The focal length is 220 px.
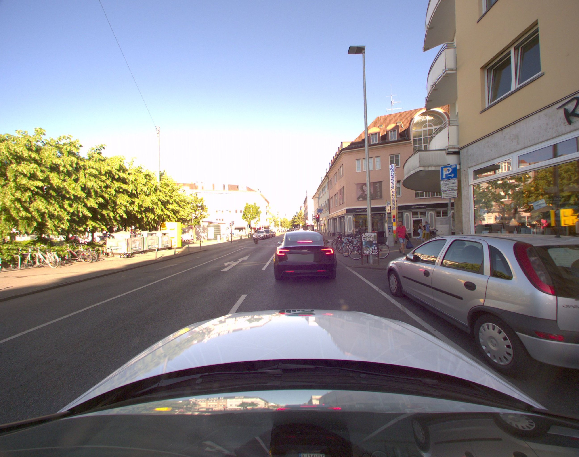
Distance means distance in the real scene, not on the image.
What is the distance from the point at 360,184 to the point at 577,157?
22.0 metres

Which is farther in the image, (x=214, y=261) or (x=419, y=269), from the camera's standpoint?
(x=214, y=261)

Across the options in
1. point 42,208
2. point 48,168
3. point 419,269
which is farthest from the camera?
point 48,168

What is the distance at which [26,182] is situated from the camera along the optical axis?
31.6 ft

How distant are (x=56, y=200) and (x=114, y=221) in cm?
368

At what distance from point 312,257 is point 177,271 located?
5.92 m

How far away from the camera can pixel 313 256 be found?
5.86 metres

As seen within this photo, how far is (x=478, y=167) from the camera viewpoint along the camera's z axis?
307 inches

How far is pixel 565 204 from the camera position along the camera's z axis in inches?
226

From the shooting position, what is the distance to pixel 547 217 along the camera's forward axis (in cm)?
579

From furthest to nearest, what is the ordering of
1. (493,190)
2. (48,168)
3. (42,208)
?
(48,168), (42,208), (493,190)

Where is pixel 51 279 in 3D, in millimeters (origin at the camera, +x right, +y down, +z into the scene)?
(-8718, 1868, 7806)

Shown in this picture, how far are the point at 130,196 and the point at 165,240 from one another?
13.4 feet

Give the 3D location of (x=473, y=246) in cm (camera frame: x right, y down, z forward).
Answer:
(234, 25, 281)

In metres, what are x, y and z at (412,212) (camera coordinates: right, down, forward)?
(13.72, -1.67, 24.90)

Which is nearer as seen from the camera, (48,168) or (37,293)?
(37,293)

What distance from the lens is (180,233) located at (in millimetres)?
20271

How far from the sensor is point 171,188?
65.9ft

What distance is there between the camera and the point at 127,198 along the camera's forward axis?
49.1 ft

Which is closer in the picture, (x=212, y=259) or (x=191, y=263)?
(x=191, y=263)

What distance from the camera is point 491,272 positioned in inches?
103

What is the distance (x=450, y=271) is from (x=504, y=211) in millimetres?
6798

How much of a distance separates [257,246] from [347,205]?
13141mm
